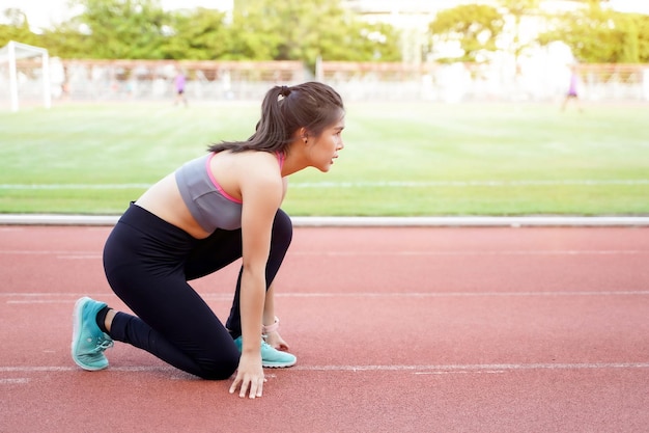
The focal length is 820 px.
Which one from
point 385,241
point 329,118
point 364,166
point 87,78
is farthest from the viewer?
point 87,78

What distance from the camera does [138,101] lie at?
43.5 metres

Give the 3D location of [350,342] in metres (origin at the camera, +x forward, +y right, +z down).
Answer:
(4.88, 0.16, 0.75)

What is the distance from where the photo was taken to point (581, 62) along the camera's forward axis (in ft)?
216

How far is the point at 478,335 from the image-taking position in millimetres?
5031

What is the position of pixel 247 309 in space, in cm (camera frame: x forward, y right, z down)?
(372, -35, 43)

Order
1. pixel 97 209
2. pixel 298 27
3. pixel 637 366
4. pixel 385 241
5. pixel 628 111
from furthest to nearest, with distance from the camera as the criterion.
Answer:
pixel 298 27
pixel 628 111
pixel 97 209
pixel 385 241
pixel 637 366

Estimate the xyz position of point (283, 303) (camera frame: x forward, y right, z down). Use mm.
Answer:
(5867, -294, 626)

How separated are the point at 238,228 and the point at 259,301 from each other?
1.64 ft

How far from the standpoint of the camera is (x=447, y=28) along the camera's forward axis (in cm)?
6494

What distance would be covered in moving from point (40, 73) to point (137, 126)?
1705cm

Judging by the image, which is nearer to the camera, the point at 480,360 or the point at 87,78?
the point at 480,360

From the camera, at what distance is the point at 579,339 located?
496cm

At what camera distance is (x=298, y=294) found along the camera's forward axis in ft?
20.2

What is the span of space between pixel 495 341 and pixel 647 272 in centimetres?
270

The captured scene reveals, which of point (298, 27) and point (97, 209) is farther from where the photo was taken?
point (298, 27)

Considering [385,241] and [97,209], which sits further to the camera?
[97,209]

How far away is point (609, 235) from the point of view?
8.84 metres

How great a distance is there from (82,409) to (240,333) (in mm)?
925

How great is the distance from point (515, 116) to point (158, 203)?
27.4m

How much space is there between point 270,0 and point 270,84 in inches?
506

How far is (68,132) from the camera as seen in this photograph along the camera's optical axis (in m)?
21.4

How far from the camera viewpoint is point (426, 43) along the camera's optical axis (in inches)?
2616
